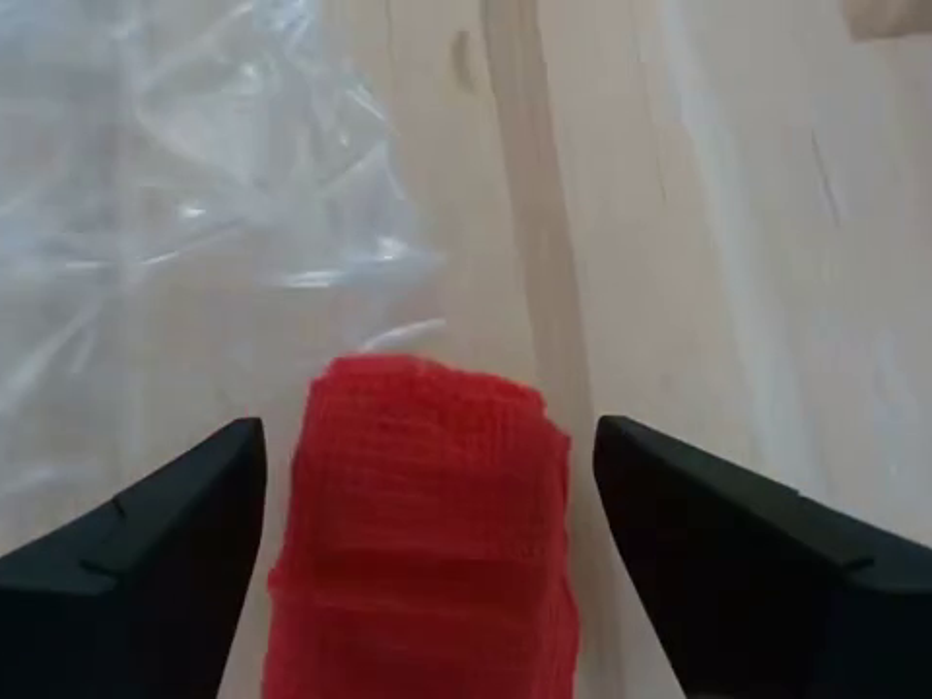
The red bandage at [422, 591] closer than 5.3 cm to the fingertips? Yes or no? yes
